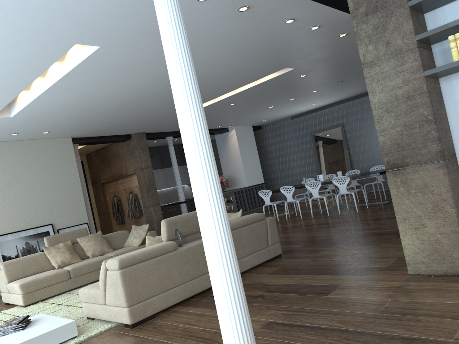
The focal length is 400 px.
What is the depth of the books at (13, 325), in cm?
411.8
